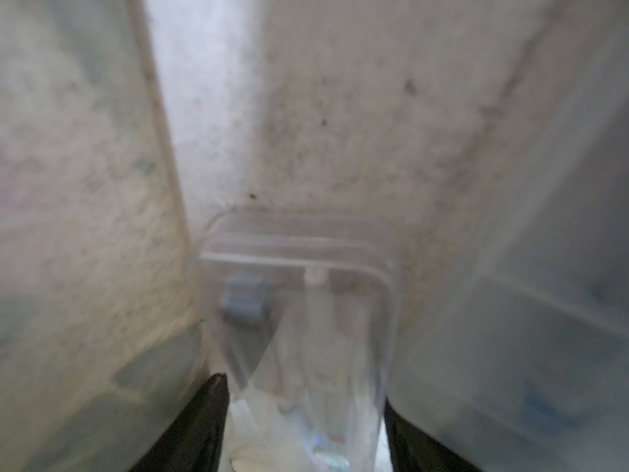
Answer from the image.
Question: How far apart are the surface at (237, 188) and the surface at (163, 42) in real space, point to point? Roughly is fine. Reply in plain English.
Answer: The distance is about 3 cm.

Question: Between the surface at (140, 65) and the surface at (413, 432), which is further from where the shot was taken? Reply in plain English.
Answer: My answer is the surface at (413, 432).

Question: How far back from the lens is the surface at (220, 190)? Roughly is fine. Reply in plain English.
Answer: About 6 cm from the camera.

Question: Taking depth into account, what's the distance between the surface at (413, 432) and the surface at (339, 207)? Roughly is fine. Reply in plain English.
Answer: They're about 6 cm apart.

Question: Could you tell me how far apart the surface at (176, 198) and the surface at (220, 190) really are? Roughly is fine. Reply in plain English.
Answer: The distance is about 1 cm.

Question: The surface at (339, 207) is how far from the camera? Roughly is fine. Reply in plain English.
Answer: That's 6 cm.

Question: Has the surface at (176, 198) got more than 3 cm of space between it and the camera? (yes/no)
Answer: yes

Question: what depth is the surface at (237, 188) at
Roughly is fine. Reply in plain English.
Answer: 6 cm, roughly.

